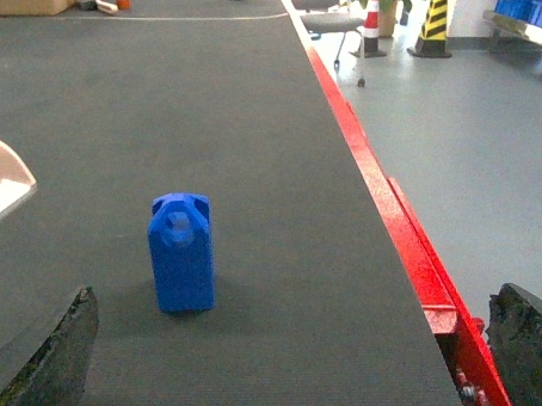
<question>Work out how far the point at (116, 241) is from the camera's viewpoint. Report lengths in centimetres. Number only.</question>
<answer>47.0</answer>
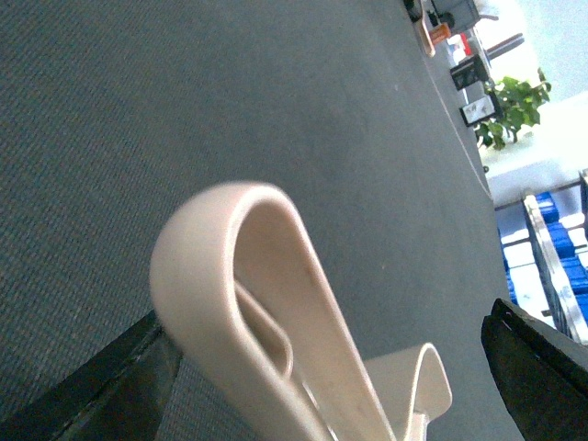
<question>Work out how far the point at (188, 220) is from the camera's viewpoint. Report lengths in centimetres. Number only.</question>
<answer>6.8</answer>
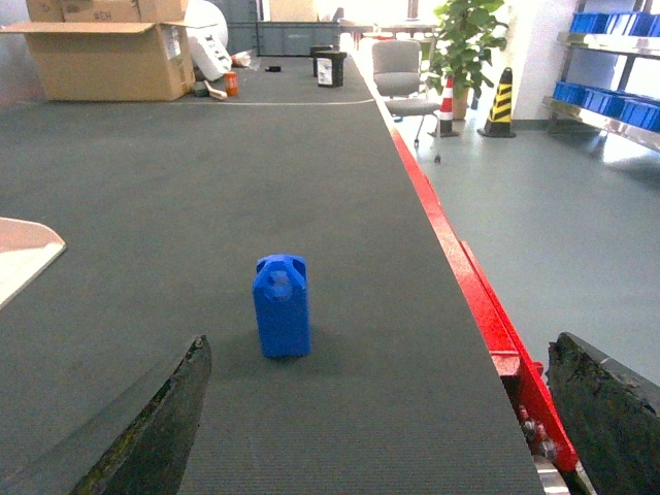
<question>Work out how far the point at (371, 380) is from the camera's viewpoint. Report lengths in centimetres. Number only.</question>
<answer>36.9</answer>
